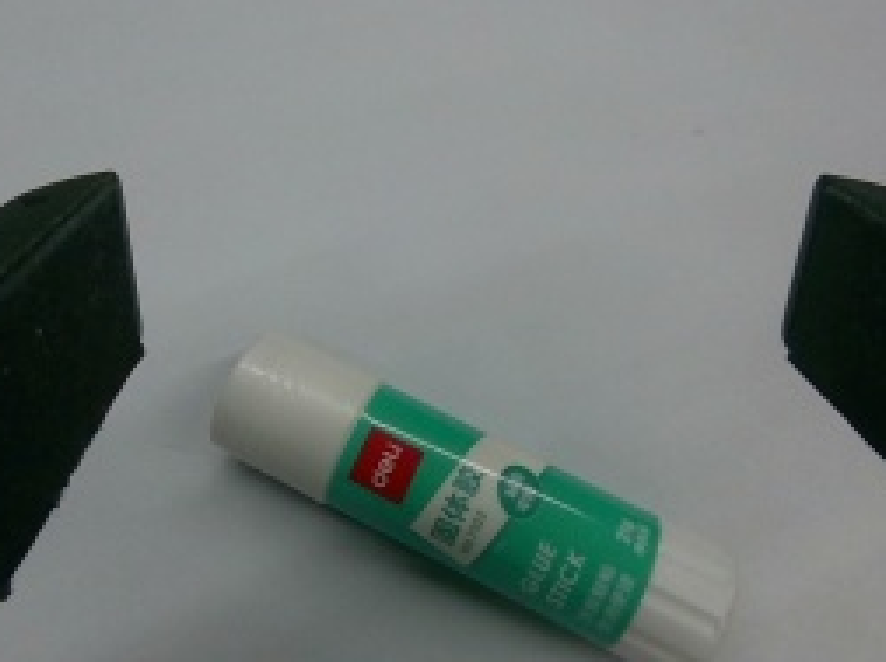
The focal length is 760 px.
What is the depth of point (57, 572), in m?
0.14
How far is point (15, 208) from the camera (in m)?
0.09
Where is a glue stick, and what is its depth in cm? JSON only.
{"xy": [562, 548], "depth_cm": 13.1}
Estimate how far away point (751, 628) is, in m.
0.15
